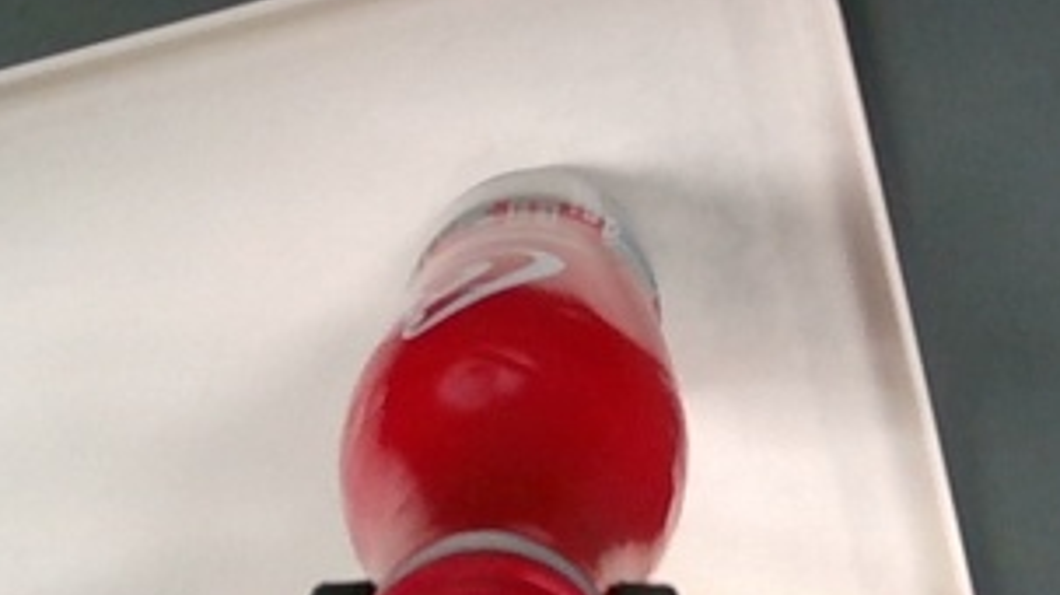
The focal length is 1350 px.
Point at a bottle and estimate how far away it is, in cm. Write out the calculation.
Position in the image: (519, 425)
Edges: (347, 524), (669, 528)
Size in the image = √((669 − 347)² + (528 − 524)²) = 322 px
Physical size ≈ 4.4 cm
Distance from the camera = focal length × physical size ÷ size in the image = 1350 × 4.4 ÷ 322 = 18.4 cm
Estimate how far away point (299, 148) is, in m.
0.31
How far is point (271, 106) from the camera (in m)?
0.31
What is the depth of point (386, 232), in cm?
31.1
